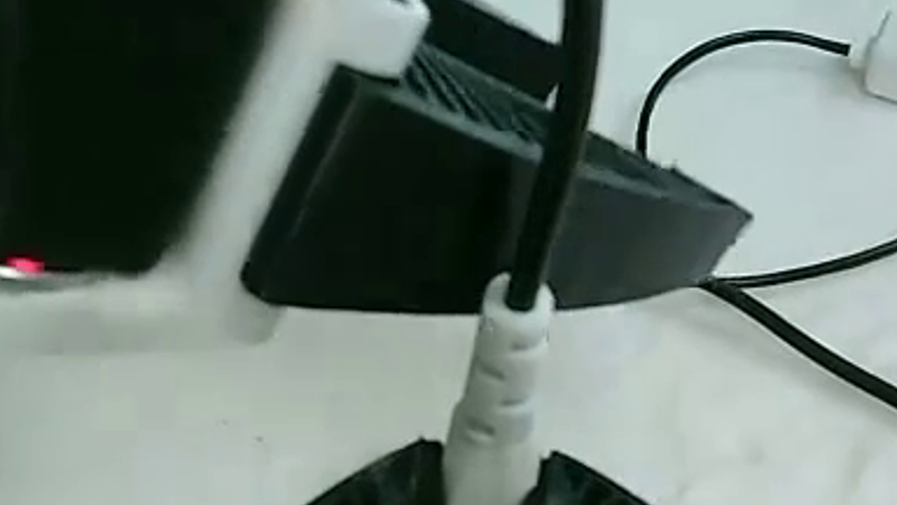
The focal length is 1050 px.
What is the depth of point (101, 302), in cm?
8.7
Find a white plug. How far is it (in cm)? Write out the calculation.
Location: (498, 354)
Endpoints: (441, 469), (536, 481)
Apparent size = √((536 - 441)² + (481 - 469)²) = 96 px
Real size ≈ 1.1 cm
Depth = focal length · real size / apparent size = 1050 · 1.1 / 96 = 12.0 cm
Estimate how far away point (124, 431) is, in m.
0.274
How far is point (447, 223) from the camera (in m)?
0.100
